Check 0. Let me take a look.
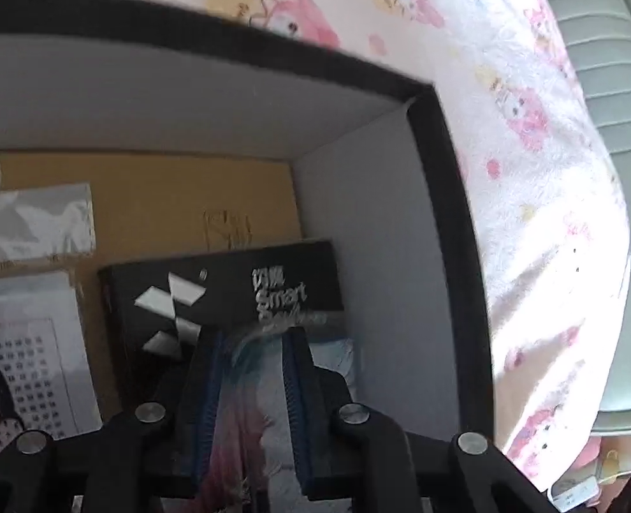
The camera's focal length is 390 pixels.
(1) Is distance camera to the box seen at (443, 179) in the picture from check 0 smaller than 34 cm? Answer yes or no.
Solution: Yes.
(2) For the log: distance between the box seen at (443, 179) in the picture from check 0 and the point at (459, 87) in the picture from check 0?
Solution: About 24.0 cm.
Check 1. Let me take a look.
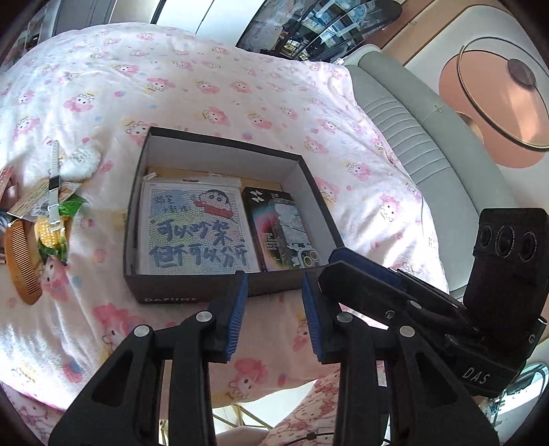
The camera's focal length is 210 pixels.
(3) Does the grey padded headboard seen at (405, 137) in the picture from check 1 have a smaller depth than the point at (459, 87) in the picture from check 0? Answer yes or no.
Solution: No.
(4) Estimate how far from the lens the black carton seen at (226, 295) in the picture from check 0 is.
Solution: About 13.7 cm.
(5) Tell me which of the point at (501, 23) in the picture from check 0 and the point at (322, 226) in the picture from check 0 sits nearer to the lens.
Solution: The point at (322, 226) in the picture from check 0.
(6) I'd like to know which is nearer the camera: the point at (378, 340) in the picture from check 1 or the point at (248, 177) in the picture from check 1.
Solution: The point at (378, 340) in the picture from check 1.
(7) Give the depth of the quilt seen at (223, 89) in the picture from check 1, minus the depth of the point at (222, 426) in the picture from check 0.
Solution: 46.5 cm.
